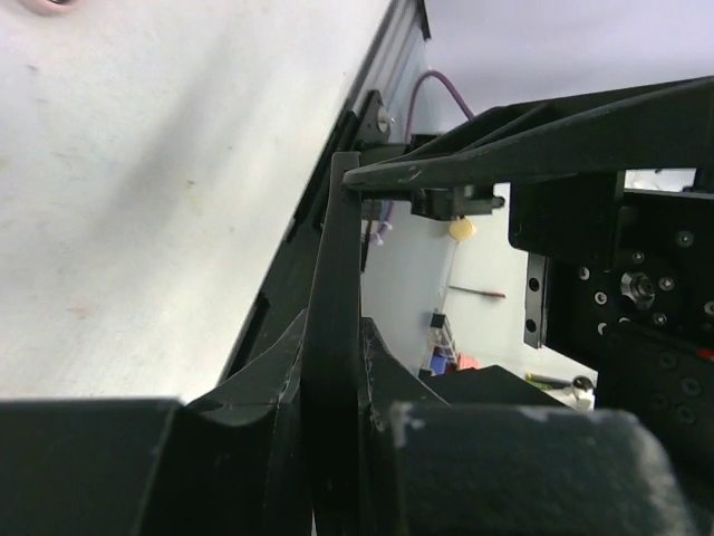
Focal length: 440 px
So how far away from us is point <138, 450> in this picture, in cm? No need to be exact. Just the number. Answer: 3
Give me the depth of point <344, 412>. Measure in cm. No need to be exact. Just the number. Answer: 8
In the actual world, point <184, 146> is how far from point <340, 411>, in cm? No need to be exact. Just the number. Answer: 24
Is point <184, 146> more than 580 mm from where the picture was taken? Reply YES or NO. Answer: NO
